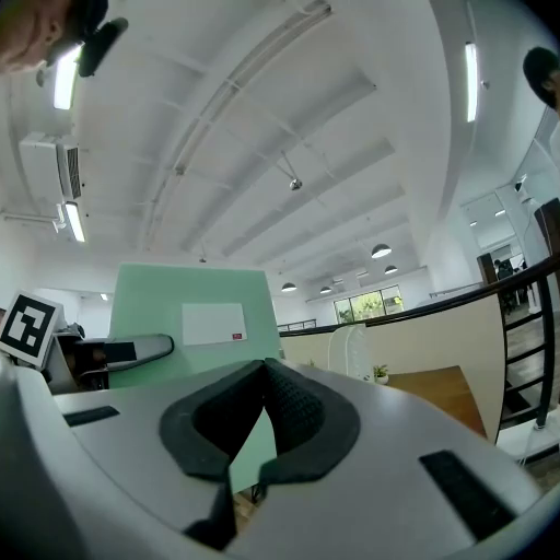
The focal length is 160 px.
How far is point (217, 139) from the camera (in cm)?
191.8
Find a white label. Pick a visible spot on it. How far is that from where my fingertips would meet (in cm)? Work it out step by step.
Where the fingertips would meet: at (256, 355), depth ~ 10.7 cm
White label: at (212, 325), depth ~ 22.3 cm
Forward = object depth - fingertip depth = 22.3 - 10.7 = 11.6 cm
Right of the fingertips ~ -7.0 cm
Down from the fingertips ~ 1.4 cm
Straight-line distance = sqrt(forward**2 + right**2 + down**2) = sqrt(11.6**2 + (-7.0)**2 + 1.4**2) = 13.6 cm
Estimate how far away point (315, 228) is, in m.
4.396
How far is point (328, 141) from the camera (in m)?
2.138
